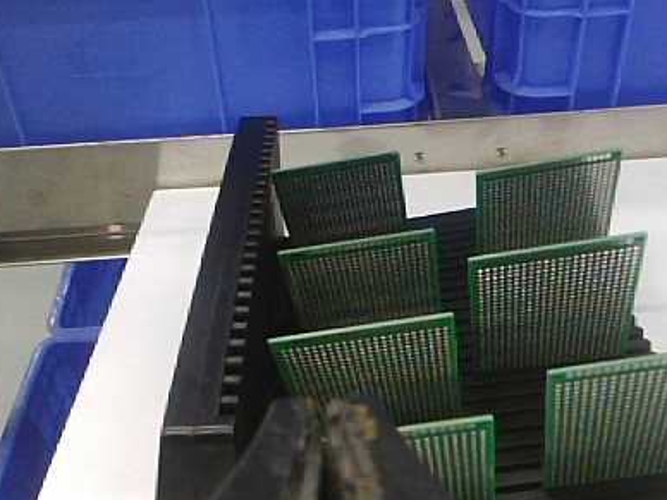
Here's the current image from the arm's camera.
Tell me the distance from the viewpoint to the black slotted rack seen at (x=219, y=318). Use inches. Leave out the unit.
10.9

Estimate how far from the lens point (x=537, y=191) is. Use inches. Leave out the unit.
14.7

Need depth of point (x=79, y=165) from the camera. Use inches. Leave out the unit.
22.8

